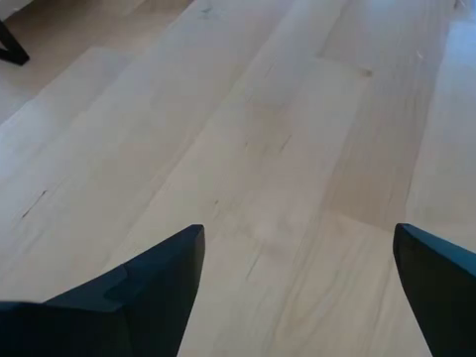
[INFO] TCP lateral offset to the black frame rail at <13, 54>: Left: 8.5 in
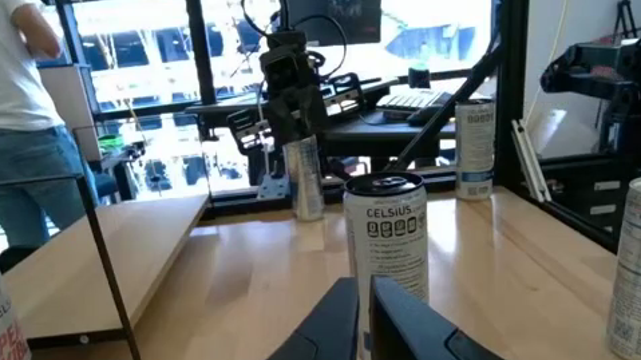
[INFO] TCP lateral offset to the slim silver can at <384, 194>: Right: 1.2 in
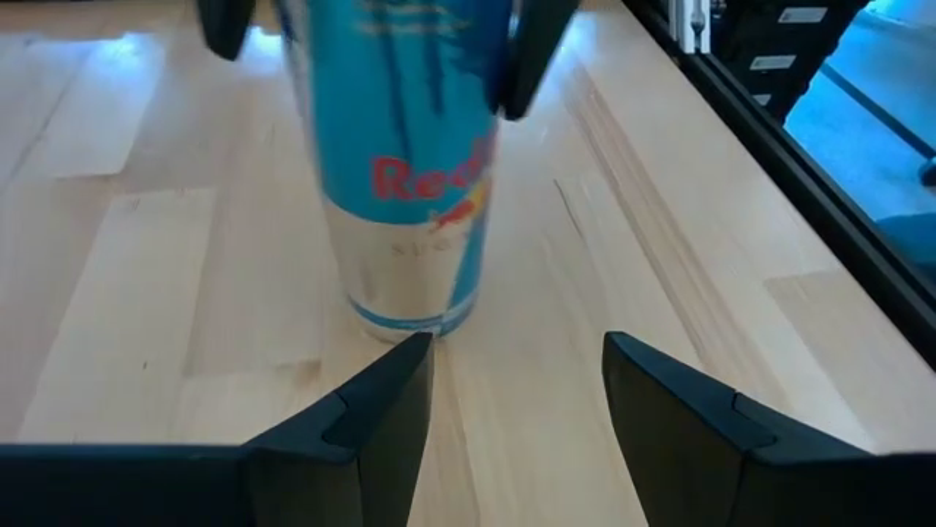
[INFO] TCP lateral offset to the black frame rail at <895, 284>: Right: 6.8 in
